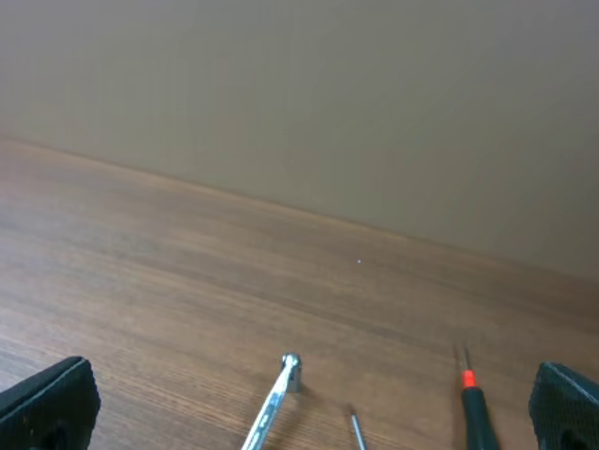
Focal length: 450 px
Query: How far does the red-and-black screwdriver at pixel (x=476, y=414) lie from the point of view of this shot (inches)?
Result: Approx. 13.1 inches.
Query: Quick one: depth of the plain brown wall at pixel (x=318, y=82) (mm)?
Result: Approx. 582 millimetres.
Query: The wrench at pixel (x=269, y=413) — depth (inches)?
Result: Approx. 12.0 inches.
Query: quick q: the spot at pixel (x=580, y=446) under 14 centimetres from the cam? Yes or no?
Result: Yes.
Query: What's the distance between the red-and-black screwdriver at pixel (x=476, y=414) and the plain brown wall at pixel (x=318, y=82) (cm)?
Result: Approx. 42.5 centimetres.
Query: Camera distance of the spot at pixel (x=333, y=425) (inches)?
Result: Approx. 12.8 inches.
